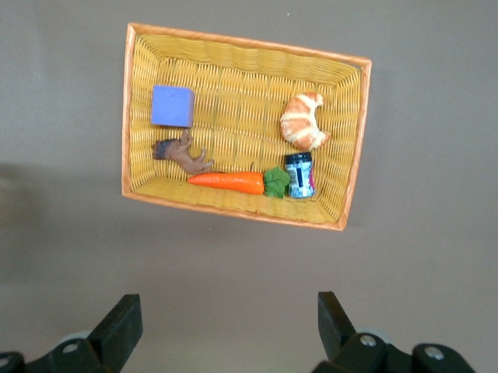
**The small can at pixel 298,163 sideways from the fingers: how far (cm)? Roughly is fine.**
Approximately 10 centimetres right.

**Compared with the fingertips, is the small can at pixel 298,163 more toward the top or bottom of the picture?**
The small can at pixel 298,163 is closer to the top edge than the fingertips.

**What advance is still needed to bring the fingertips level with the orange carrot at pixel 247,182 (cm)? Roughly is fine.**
The orange carrot at pixel 247,182 is 38 centimetres ahead.

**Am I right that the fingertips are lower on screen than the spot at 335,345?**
Nope.

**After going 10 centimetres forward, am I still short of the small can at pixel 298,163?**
yep

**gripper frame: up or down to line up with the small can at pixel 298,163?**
Go up.

